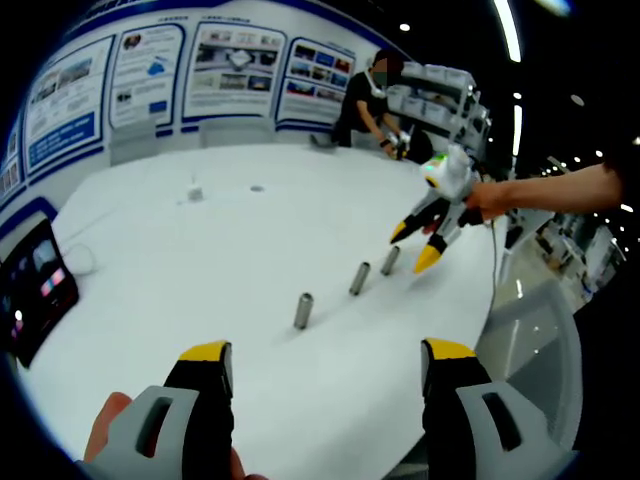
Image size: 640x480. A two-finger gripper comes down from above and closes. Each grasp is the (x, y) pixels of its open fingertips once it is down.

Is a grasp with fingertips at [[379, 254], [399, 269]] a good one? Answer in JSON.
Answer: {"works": true}

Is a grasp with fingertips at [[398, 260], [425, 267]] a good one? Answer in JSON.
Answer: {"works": false, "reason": "misses"}

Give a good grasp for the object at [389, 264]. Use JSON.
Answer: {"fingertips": [[374, 257], [404, 265]]}

